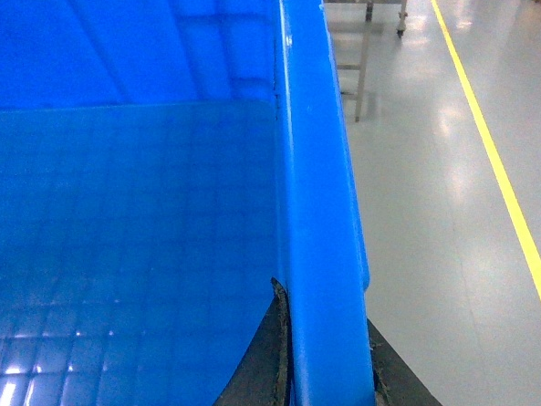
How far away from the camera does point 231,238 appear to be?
0.843 ft

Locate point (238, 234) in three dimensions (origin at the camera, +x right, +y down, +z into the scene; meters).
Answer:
(-0.022, 0.022, 0.258)

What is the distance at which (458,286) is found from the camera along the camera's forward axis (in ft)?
4.334

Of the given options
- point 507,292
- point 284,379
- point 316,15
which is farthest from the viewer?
point 507,292

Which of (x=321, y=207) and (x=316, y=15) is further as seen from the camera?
(x=316, y=15)

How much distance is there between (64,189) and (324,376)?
272 millimetres

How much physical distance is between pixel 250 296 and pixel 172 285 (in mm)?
52

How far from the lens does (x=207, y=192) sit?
274 mm

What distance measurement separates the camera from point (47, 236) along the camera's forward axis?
0.265m

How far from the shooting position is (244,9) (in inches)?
9.47

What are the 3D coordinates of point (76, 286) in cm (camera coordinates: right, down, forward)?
(-13.0, 5.6, 24.5)

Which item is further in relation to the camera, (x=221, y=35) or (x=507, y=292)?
(x=507, y=292)

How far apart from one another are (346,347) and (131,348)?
0.636 feet

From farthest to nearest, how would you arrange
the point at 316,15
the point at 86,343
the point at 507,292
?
the point at 507,292
the point at 86,343
the point at 316,15

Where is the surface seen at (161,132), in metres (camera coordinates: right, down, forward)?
(-0.087, -0.056, 0.297)

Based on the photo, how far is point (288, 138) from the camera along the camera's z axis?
9.5 centimetres

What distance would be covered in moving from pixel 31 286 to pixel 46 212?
0.183ft

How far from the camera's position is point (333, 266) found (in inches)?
3.11

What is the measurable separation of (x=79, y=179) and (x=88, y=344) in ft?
0.408

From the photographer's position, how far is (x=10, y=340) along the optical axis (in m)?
0.232

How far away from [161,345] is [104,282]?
6.0cm

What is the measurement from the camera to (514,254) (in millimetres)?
1449

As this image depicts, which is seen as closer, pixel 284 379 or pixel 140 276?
pixel 284 379
